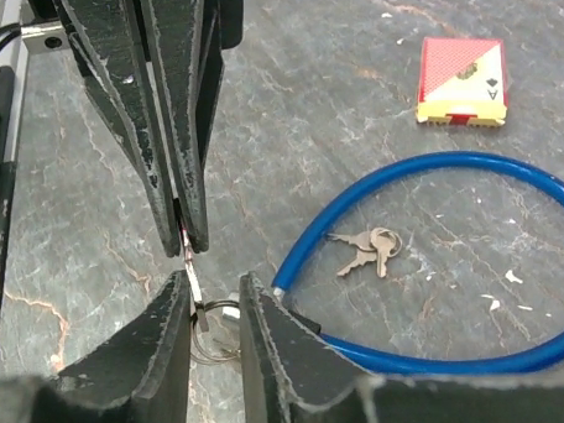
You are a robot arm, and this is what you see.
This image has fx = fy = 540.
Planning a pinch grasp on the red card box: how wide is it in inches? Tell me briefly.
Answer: Just about 2.6 in.
